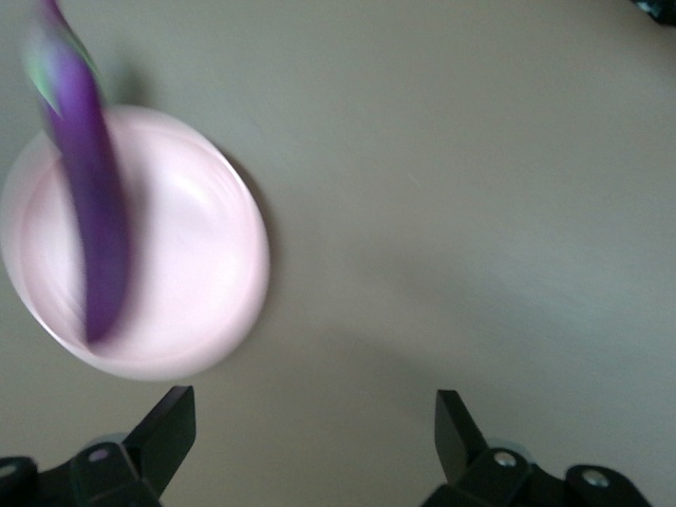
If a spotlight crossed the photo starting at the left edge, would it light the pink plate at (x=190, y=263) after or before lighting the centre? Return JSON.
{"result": "before"}
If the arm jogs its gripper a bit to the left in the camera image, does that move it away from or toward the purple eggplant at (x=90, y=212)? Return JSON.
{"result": "toward"}
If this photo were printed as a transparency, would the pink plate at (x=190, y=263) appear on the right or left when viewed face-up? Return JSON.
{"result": "left"}
